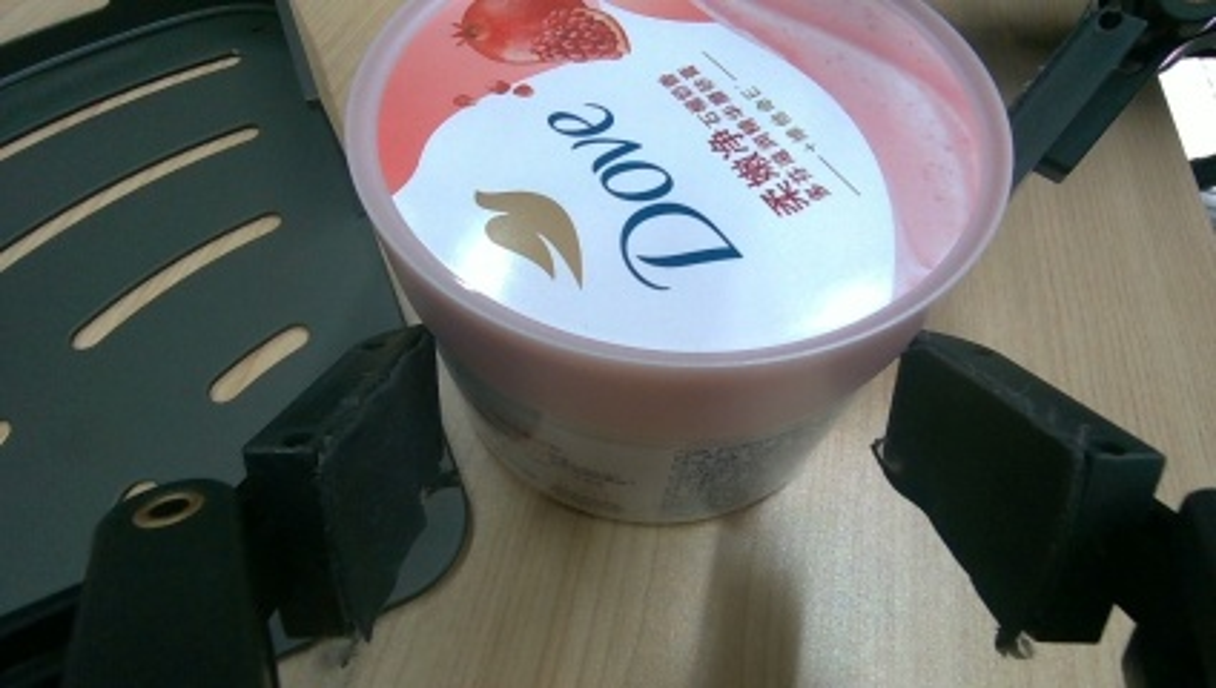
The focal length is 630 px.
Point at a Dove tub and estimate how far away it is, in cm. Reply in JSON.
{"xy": [681, 184], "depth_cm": 7.2}
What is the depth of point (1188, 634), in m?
0.053
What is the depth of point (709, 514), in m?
0.122
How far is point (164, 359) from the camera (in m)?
0.147
